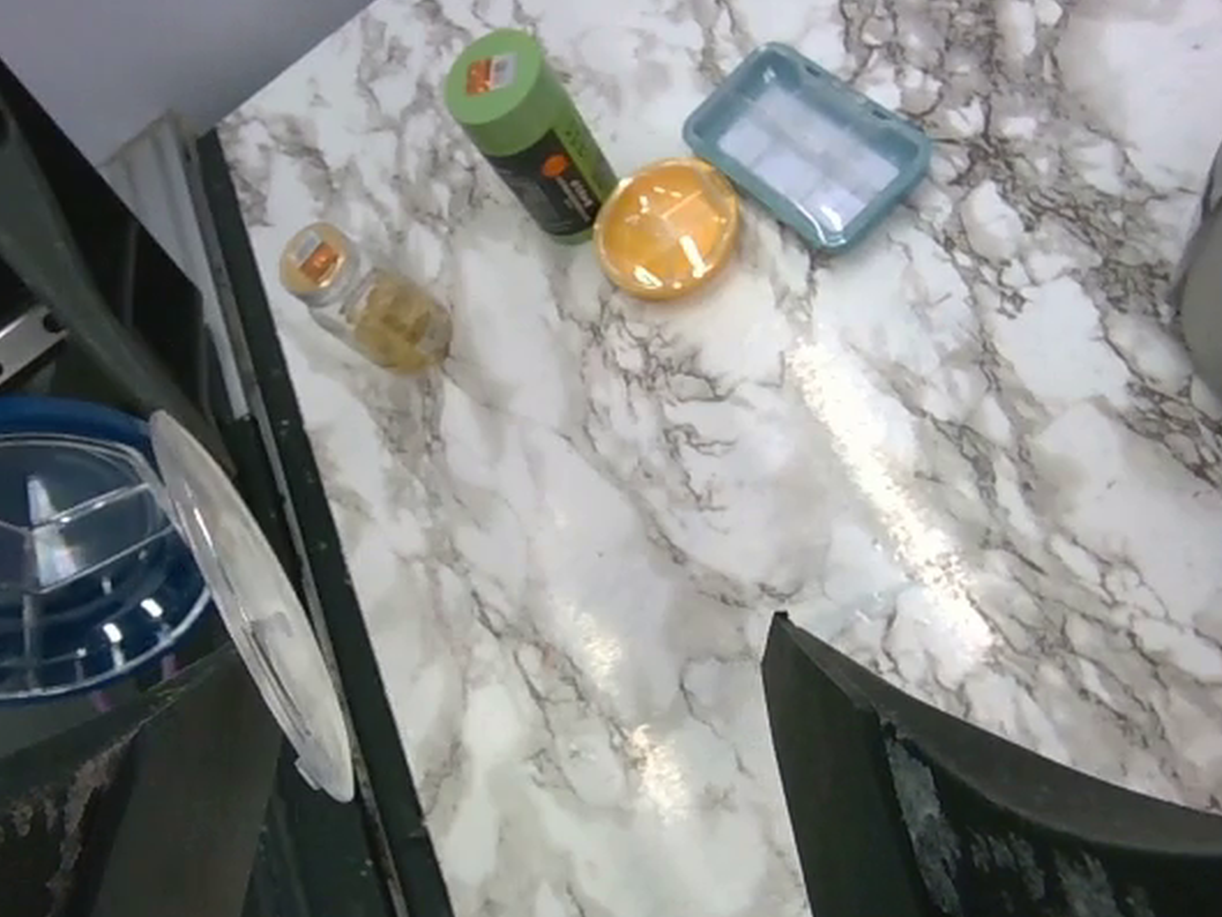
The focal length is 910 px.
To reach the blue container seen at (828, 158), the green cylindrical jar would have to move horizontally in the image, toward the right.
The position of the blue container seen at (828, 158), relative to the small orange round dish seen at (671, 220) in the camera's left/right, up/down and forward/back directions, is 7.4 centimetres right, 2.3 centimetres up and 2.2 centimetres back.
